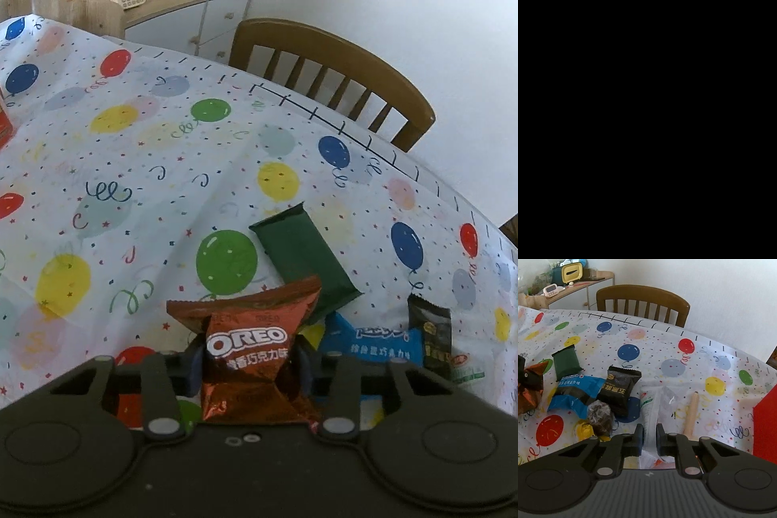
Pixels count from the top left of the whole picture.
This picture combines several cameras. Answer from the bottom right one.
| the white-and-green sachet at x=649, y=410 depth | 147 mm. |
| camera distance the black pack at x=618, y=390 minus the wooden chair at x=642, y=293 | -385 mm. |
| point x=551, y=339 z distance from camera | 310 mm. |
